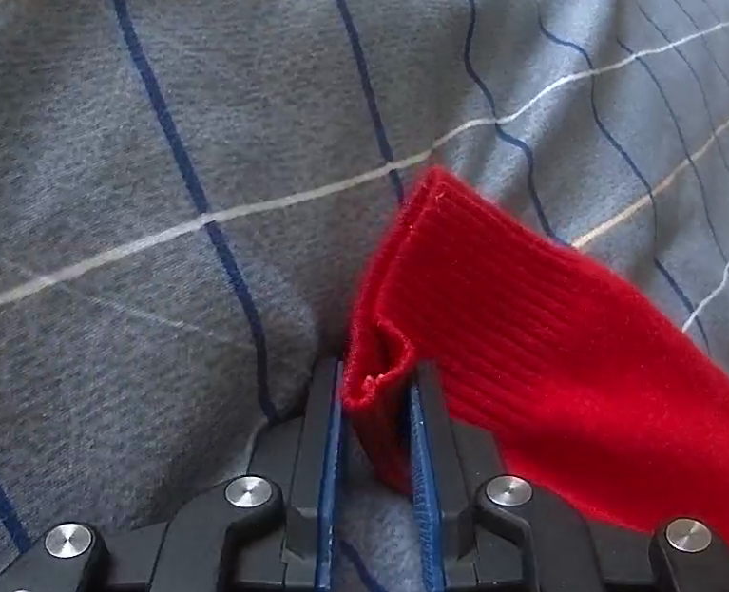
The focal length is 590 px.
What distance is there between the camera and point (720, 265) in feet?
0.672

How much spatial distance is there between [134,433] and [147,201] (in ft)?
0.119

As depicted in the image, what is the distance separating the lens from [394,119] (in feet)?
0.409

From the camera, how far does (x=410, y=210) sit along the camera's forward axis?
11.8cm

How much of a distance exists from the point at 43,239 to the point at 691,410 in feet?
0.538

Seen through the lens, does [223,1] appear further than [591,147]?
No

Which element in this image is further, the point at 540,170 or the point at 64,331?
the point at 540,170

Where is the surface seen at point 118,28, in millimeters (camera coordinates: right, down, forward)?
(-44, -46, 89)

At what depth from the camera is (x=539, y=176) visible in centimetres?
15.1

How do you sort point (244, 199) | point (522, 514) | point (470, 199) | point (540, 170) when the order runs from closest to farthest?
point (522, 514)
point (244, 199)
point (470, 199)
point (540, 170)

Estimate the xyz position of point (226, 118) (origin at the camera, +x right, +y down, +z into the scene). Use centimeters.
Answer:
(-2.5, -3.1, 10.0)

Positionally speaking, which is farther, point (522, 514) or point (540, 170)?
point (540, 170)

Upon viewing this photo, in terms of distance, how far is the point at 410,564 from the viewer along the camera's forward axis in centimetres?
9.9

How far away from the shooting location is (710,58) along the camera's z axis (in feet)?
0.858

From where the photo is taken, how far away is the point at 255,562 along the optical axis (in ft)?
0.229

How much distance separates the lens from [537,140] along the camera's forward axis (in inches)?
6.09

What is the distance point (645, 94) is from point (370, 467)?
0.178m

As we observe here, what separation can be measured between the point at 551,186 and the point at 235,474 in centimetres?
11.1

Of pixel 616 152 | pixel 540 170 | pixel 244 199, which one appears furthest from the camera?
pixel 616 152

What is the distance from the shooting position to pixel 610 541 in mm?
71

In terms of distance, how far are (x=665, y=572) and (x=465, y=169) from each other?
9.9cm

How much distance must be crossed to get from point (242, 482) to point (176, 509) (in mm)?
14

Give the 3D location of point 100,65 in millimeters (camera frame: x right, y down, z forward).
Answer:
(-45, -38, 87)
